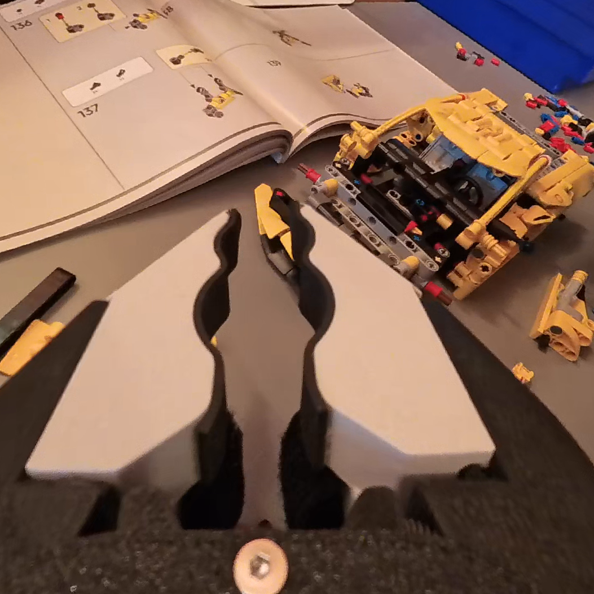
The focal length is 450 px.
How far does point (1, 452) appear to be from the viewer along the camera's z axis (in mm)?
66

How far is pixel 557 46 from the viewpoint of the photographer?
50.4cm

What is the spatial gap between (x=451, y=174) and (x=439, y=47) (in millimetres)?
328

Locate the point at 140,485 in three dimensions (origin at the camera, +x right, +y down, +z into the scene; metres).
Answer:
(-0.022, 0.026, 0.066)

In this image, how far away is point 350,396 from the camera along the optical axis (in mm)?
77

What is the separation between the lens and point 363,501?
0.063 metres

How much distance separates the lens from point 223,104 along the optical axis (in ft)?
0.841

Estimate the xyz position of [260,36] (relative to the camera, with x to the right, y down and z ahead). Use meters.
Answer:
(-0.031, -0.214, 0.348)

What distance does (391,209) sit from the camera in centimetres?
24.8

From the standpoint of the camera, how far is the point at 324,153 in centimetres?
31.8

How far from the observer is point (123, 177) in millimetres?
228

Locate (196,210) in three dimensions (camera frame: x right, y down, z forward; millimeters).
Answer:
(-58, -50, 247)

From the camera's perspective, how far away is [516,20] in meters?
0.519
